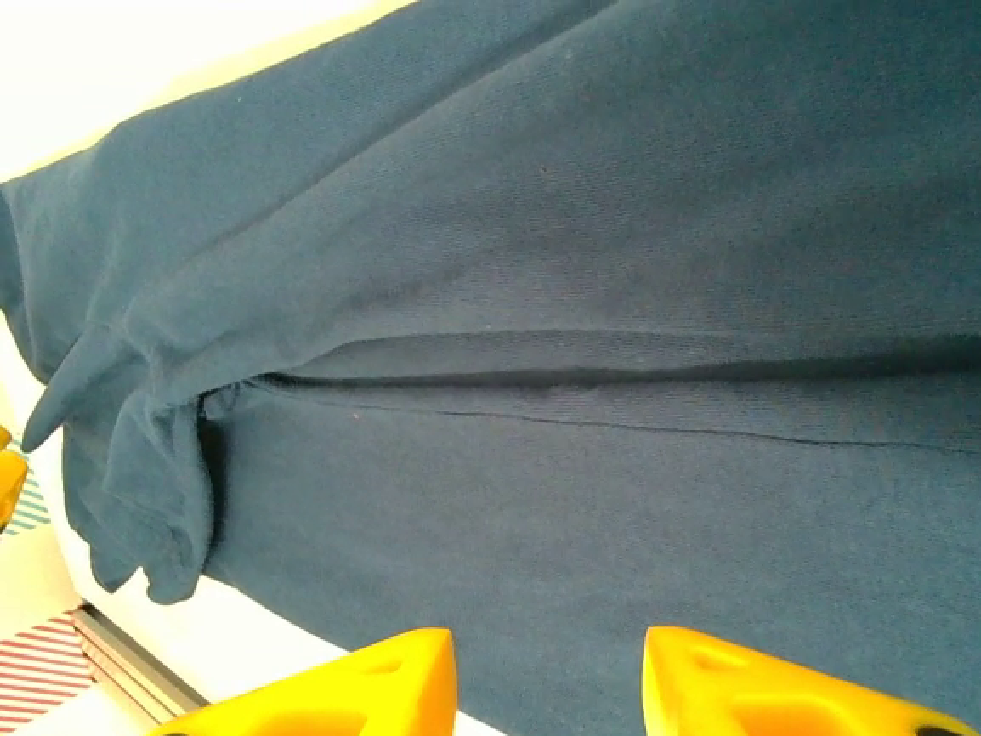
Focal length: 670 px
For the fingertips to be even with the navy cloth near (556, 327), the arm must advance 0.08 metres.
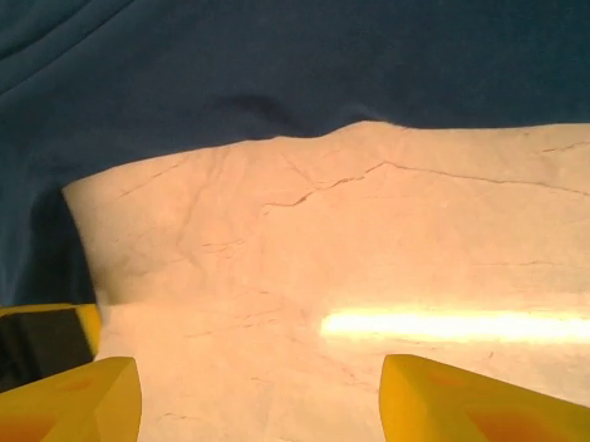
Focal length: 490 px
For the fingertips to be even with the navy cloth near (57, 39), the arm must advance 0.25 metres.
